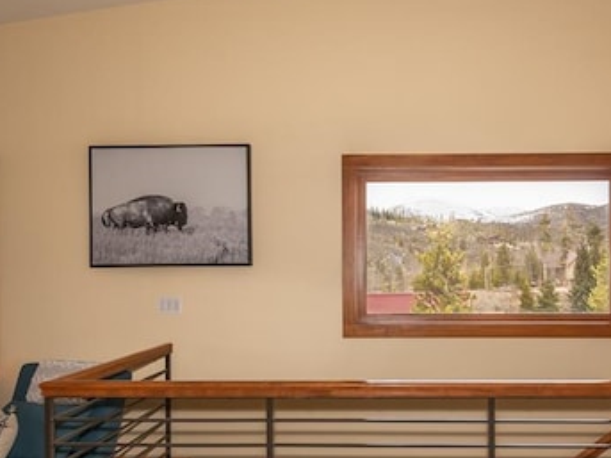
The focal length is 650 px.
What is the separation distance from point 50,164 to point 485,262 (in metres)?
2.68

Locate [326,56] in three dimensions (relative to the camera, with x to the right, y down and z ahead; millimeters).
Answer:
(139, -1016, 3942)

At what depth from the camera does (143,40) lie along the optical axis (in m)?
4.12

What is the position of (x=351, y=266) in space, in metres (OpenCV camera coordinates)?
(0.28, 0.22, 3.86)

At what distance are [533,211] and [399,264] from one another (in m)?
0.87

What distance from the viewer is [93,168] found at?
4090 millimetres

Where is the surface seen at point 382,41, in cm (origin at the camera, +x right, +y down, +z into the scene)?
(46, -110, 390)

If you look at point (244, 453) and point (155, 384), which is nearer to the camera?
point (155, 384)

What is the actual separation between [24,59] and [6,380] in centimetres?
194

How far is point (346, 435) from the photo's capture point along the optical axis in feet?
12.6

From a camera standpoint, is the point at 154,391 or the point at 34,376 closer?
the point at 154,391

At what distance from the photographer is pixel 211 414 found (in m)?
3.94

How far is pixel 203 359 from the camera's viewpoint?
3986mm

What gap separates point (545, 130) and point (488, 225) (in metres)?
0.64

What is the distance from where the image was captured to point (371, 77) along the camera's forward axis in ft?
12.8

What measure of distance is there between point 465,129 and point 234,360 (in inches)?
76.8

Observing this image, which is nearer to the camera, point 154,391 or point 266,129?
point 154,391

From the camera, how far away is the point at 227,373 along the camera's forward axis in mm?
3974

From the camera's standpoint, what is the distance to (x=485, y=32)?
380 centimetres

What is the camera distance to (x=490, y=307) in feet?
12.6

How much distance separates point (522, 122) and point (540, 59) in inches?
14.9
